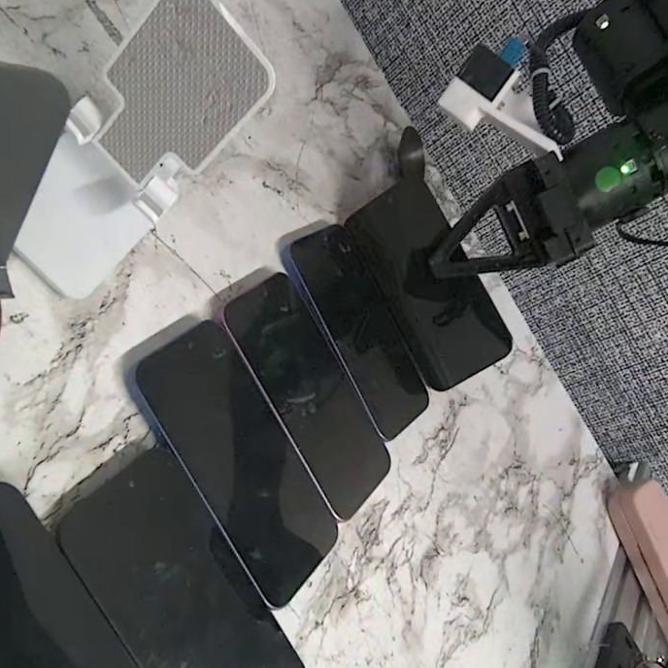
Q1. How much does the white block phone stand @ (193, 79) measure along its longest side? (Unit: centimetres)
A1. 14.9 cm

